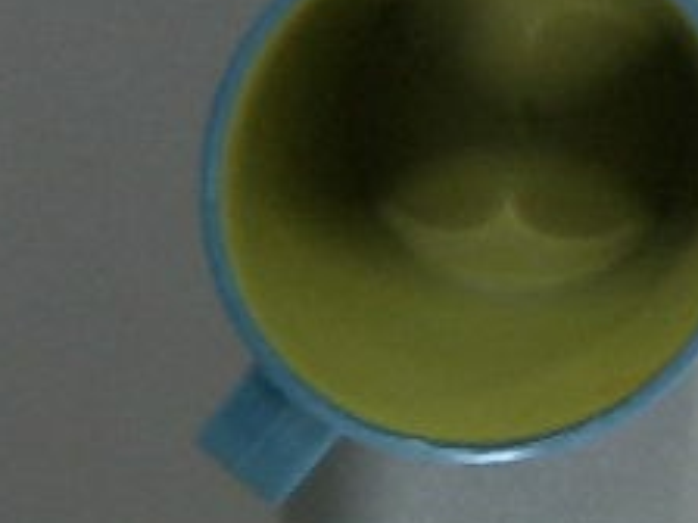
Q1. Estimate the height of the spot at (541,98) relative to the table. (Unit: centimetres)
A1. 0

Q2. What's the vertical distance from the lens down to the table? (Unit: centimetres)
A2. 30

